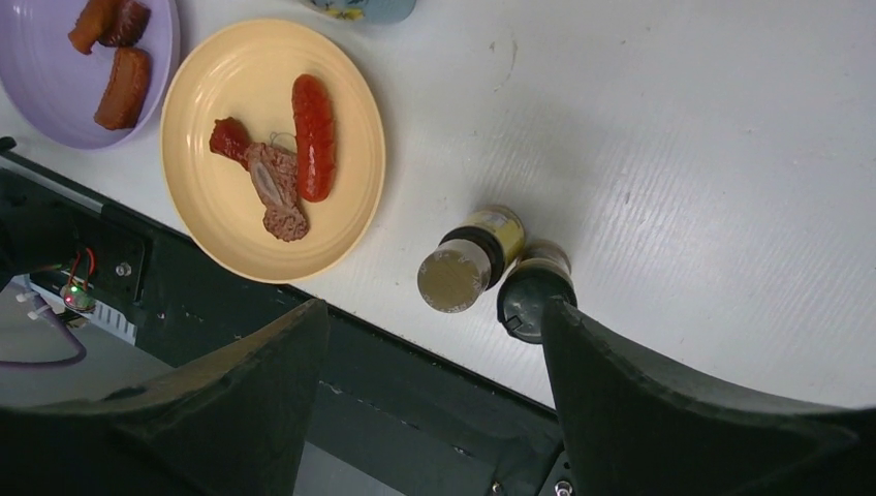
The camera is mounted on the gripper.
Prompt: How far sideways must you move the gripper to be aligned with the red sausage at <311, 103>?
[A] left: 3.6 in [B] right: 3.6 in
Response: A

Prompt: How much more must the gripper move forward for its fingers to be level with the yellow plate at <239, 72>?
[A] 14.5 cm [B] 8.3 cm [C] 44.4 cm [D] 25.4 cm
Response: D

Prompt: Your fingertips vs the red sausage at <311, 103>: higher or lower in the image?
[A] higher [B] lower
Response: B

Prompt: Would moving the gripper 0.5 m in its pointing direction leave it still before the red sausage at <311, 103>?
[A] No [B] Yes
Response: A

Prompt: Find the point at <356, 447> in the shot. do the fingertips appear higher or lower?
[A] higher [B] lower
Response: A

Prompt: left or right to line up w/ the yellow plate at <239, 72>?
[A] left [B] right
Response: A

